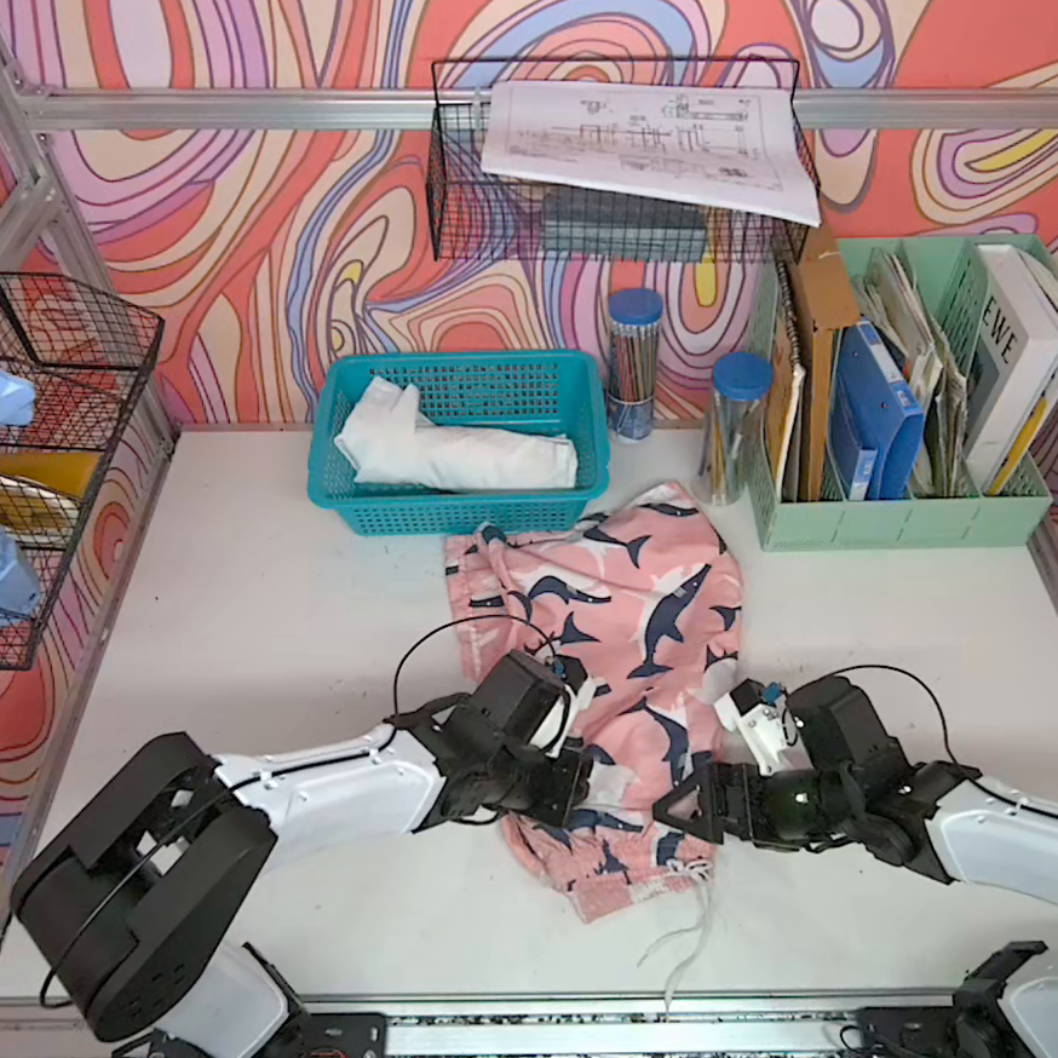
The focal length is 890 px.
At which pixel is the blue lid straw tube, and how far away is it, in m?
(742, 386), 0.980 m
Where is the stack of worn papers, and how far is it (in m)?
(946, 459), 1.019 m
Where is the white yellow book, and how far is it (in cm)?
(1035, 334), 94.4 cm
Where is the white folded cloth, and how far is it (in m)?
(386, 438), 1.117 m
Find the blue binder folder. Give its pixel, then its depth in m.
(879, 412), 0.970 m
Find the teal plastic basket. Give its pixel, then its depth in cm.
(406, 441), 112.1 cm
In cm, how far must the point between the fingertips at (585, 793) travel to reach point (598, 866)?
8.0
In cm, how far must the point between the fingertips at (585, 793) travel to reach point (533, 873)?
9.0
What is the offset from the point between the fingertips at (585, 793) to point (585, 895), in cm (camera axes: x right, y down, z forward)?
-0.2, 7.7, -5.4
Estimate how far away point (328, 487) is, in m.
1.059
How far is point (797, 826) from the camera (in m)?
0.756
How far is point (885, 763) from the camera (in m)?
0.704
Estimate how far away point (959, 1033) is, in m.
0.674
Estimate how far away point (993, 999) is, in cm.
64.7
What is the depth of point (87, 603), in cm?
107.6
